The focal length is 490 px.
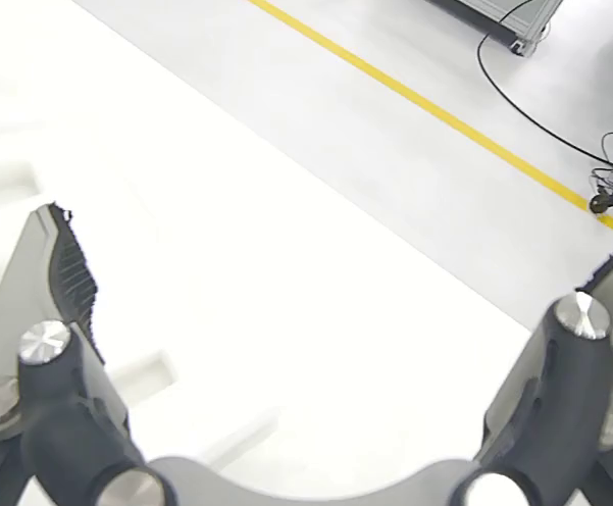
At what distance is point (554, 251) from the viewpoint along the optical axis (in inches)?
63.61

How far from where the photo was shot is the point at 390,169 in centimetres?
160.7

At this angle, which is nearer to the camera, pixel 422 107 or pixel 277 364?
pixel 277 364

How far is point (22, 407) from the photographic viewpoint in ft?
0.277

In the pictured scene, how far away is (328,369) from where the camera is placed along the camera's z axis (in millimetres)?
379

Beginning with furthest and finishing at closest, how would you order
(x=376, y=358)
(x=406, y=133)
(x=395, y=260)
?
1. (x=406, y=133)
2. (x=395, y=260)
3. (x=376, y=358)

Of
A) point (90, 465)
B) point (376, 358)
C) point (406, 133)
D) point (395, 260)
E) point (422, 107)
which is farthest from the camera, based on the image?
point (422, 107)

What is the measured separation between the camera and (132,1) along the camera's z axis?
177.1cm

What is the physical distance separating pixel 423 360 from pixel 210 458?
0.192 meters

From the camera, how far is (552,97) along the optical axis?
252.5 centimetres

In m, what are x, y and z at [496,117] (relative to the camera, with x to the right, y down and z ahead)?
(0.844, -0.610, 2.134)

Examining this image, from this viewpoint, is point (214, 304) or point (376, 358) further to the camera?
point (376, 358)

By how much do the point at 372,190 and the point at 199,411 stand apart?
50.34 inches

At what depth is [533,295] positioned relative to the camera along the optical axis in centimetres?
144.9

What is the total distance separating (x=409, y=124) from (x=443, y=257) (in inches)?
25.75

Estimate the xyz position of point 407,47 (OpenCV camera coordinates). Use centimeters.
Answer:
(47.8, -102.8, 232.0)

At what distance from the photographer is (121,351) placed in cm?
30.8

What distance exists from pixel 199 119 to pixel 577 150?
2.213 m

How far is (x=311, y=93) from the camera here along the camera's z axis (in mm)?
1758

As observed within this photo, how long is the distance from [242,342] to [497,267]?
129.5 cm

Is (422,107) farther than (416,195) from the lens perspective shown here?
Yes

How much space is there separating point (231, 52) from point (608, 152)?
1.891 metres

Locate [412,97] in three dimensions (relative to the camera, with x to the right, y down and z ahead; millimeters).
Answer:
(422, -653, 1984)
